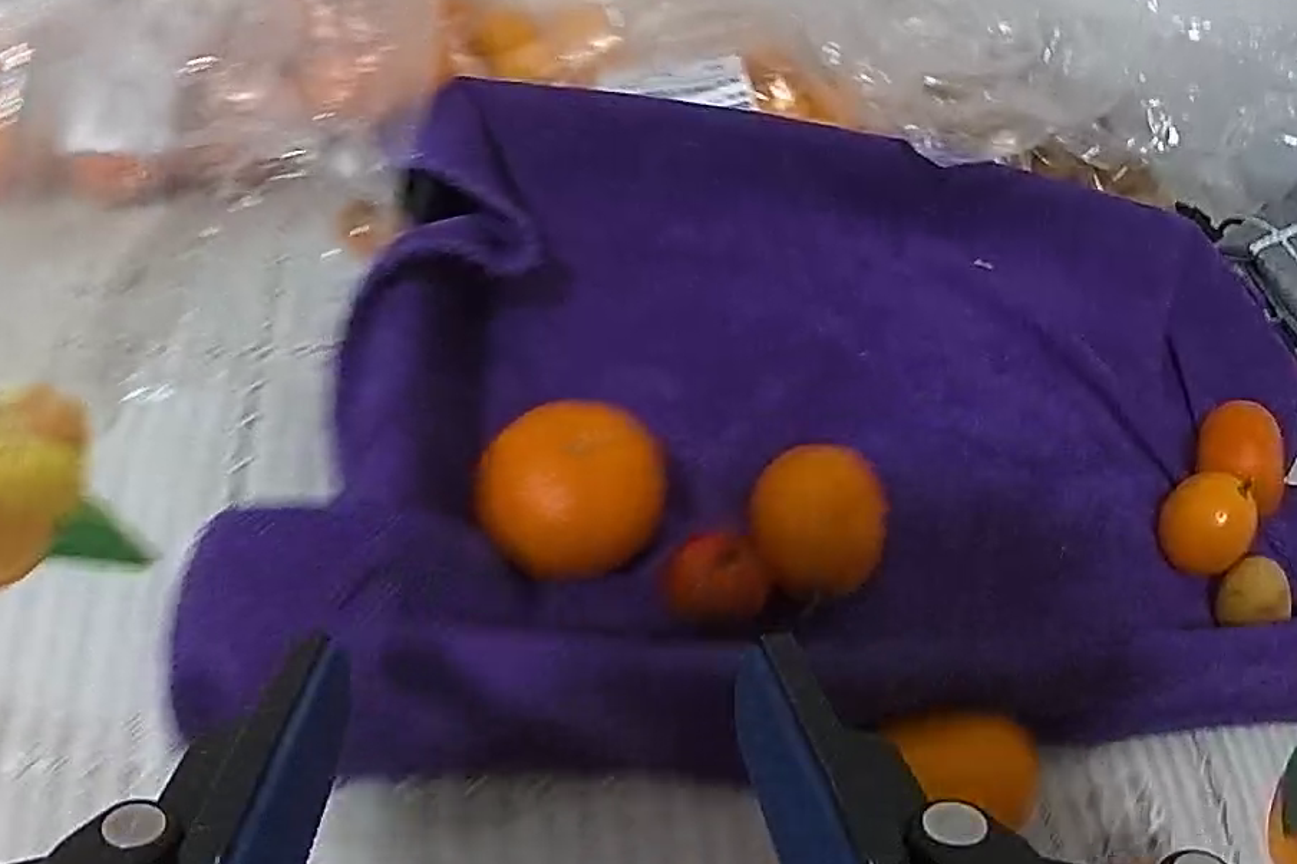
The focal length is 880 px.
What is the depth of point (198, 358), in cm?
23.1
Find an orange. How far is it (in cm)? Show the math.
Pixel: (576, 478)
Opposite edges: (475, 490), (664, 490)
Apparent span = 664 - 475 = 189 px
Real span: about 4.1 cm
Depth = focal length * real span / apparent span = 880 * 4.1 / 189 = 19.1 cm
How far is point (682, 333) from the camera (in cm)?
25.6
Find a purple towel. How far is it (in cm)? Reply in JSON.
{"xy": [1023, 349], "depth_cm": 27.6}
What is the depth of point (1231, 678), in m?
0.168
